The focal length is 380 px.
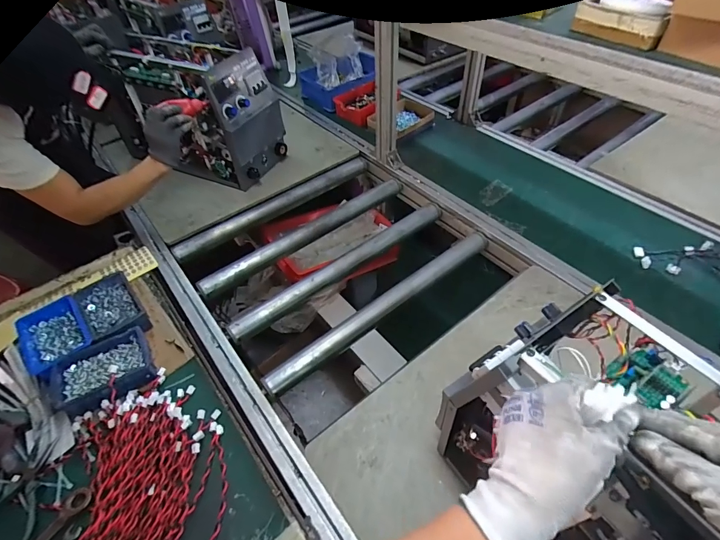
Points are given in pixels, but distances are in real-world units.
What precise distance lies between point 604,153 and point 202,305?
1169mm

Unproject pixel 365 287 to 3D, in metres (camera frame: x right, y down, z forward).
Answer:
(0.022, 0.074, 1.588)

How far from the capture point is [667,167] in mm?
1051

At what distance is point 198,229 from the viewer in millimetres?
986

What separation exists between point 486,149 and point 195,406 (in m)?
1.021

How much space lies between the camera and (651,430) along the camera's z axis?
0.287m

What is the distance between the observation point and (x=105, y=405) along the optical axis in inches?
24.75

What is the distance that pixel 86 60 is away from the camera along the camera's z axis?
747mm

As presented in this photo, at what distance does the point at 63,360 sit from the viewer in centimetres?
67.3

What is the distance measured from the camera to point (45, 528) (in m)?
0.525

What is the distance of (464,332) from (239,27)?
168.7 cm

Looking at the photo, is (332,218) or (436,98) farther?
(436,98)

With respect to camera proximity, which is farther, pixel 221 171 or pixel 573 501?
pixel 221 171

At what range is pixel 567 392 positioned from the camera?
0.915 ft

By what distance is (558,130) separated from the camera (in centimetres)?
122.9

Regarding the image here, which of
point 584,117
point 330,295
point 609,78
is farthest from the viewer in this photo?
point 584,117

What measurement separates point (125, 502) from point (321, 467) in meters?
0.272

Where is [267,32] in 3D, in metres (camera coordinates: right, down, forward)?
(-0.398, -1.022, 1.653)

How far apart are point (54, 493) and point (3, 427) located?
0.136 meters

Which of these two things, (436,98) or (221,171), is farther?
(436,98)

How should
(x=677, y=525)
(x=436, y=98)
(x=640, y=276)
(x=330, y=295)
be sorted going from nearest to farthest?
(x=677, y=525)
(x=640, y=276)
(x=330, y=295)
(x=436, y=98)

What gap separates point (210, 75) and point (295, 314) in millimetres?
643

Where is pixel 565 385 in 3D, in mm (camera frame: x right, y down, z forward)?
(152, 86, 284)
